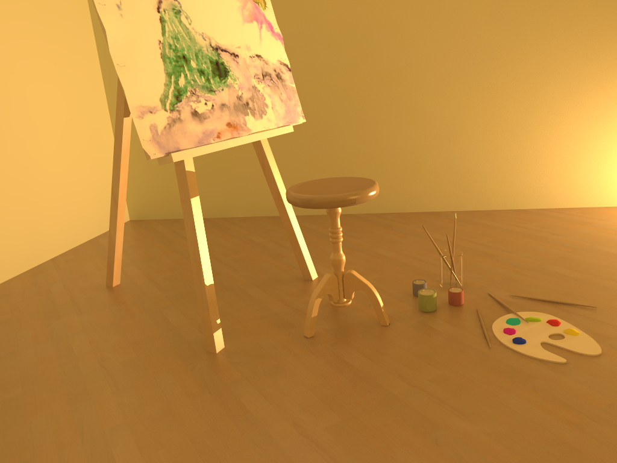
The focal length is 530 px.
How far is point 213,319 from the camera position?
6.49ft

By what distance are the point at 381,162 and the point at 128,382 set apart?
2297mm

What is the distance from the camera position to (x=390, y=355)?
184cm

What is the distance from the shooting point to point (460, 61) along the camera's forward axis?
3.29 meters

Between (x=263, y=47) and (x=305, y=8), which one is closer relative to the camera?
(x=263, y=47)

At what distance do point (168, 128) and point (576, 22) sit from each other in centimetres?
253

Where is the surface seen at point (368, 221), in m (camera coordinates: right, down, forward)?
(0.39, -0.07, 3.51)

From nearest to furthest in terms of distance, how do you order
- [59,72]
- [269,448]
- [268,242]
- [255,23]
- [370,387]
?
[269,448]
[370,387]
[255,23]
[268,242]
[59,72]

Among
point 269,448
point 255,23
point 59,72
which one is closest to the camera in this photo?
point 269,448

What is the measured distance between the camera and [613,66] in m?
3.10

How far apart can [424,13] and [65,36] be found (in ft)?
7.65

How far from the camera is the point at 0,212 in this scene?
300cm

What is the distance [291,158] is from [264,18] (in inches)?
54.5

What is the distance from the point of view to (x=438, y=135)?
11.3 ft

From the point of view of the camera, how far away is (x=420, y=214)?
3.56m

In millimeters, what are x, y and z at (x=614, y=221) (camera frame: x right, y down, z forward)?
(1734, -56, 3030)

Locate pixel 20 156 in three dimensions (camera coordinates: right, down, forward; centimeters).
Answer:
(-170, -44, 314)

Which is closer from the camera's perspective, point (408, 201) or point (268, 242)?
point (268, 242)

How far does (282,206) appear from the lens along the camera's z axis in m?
2.47

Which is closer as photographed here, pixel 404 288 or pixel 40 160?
pixel 404 288

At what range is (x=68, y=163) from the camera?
3.54 m

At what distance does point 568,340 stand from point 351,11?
2411 millimetres

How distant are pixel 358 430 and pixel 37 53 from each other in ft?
10.00
